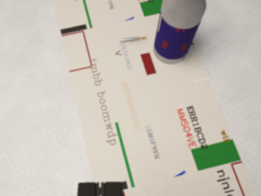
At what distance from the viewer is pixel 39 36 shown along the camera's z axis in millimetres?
505

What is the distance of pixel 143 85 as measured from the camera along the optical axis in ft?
1.547

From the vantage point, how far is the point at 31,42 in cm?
49.8

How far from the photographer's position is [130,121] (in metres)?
0.444

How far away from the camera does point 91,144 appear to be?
0.425 meters

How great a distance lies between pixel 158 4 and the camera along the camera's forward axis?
21.38 inches

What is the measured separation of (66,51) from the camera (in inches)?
19.41
